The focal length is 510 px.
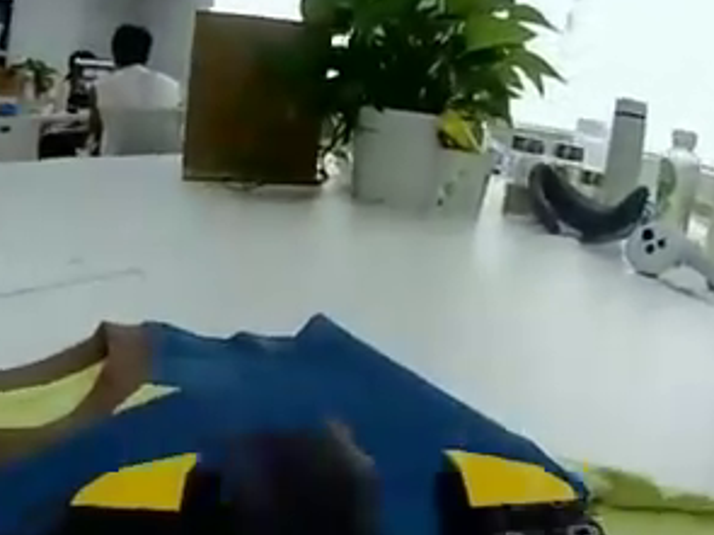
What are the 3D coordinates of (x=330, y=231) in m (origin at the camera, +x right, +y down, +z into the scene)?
(-0.026, -0.036, 0.506)

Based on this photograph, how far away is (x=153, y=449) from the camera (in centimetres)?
15.0

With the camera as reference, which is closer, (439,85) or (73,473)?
(73,473)

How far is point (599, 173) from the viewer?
0.73m

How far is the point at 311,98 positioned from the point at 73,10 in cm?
467.2

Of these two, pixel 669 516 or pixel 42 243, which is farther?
pixel 42 243

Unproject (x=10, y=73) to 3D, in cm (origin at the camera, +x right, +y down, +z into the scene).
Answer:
(-190.0, -104.0, 217.5)

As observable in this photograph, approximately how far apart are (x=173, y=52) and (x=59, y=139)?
83.88 inches

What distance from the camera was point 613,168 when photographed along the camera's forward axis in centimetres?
78.9

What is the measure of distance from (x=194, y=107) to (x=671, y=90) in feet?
6.38

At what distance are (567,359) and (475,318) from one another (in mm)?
71

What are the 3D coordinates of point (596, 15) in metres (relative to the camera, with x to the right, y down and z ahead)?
(1.087, -1.095, 1.885)

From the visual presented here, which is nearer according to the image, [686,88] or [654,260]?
[654,260]

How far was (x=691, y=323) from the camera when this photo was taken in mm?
357

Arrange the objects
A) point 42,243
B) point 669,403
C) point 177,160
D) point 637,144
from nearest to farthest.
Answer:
point 669,403 < point 42,243 < point 637,144 < point 177,160

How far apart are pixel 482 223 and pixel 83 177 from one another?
0.55 m

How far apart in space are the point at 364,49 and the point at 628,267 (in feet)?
1.40

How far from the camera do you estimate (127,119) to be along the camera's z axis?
2.09m

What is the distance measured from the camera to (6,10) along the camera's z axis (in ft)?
11.10

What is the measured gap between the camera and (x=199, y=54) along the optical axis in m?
0.67

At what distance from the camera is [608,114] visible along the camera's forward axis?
196.1cm

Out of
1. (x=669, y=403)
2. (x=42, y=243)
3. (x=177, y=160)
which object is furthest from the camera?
(x=177, y=160)

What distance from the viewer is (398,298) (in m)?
0.35
